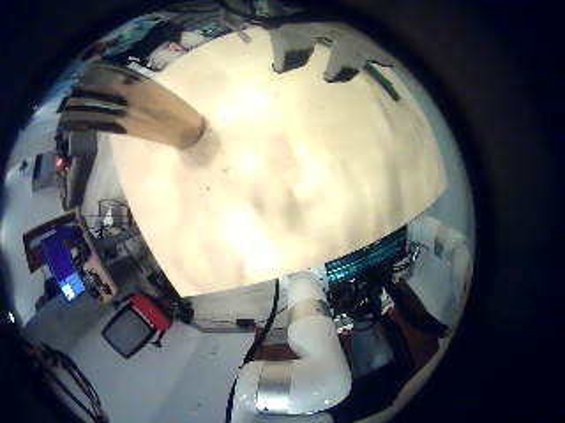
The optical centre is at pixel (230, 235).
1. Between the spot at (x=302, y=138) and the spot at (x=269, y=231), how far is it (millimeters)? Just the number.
211
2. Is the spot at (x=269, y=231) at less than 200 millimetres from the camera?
No.
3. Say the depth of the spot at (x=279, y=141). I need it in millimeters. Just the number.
220
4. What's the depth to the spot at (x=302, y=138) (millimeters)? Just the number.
205
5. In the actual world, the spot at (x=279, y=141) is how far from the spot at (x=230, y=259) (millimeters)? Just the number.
297
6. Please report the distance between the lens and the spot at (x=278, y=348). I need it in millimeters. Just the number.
1142
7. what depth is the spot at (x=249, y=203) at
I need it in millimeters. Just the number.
279
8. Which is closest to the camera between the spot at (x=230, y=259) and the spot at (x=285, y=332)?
spot at (x=230, y=259)
